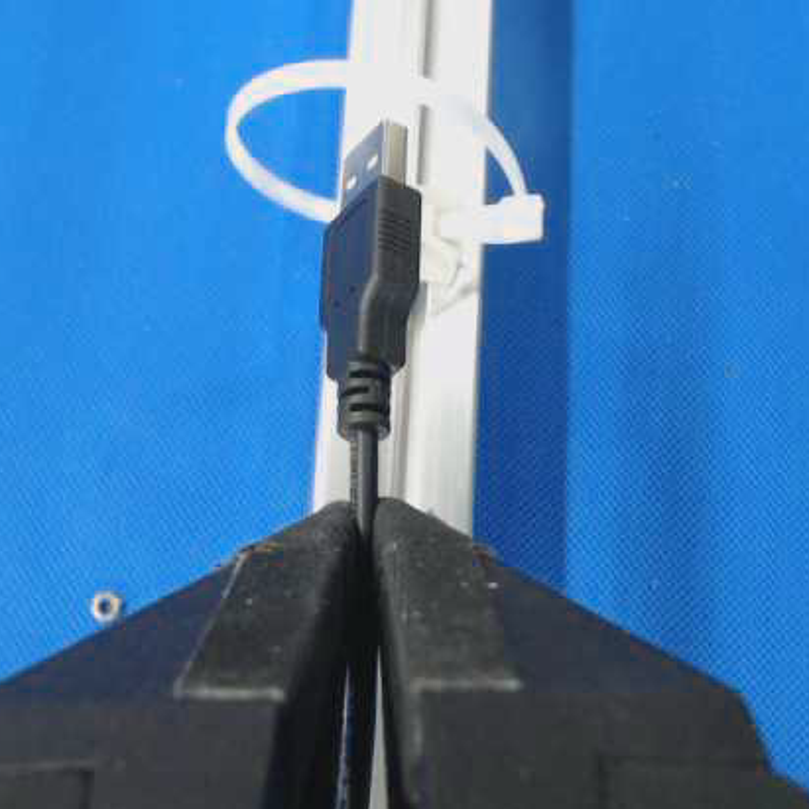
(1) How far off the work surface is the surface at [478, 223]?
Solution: 0.036 meters.
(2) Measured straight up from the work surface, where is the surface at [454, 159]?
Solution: 0.024 meters.
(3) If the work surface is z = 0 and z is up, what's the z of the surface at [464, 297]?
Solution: 0.026 meters.
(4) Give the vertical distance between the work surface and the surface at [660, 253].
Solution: 0.000 meters.
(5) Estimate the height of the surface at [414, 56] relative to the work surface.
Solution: 0.021 meters.
